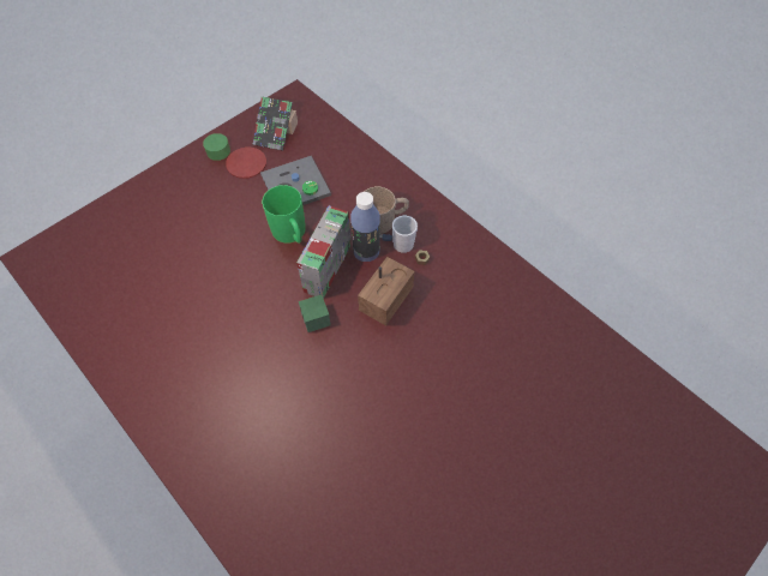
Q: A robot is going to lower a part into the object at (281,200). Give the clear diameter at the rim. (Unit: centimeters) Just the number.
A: 7.4
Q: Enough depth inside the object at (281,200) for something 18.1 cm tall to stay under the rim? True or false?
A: false
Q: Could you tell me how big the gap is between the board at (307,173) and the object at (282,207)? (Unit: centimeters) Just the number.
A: 1.0
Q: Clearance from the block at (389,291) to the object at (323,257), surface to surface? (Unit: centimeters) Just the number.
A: 7.4
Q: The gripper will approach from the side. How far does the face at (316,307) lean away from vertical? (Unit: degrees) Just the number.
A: 90
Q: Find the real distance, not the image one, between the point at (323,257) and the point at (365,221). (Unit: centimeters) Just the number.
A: 10.2
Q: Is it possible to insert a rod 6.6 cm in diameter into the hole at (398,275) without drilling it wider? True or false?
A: false
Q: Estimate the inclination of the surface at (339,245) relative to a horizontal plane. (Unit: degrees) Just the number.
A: 89
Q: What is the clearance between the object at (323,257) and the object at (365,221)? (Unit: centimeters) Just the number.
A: 0.8
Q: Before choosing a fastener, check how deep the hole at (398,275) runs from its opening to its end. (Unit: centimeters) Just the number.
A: 0.7
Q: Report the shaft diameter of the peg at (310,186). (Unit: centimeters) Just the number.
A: 3.4
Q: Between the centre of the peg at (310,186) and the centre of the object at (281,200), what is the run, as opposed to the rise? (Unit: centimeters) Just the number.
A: 10.6
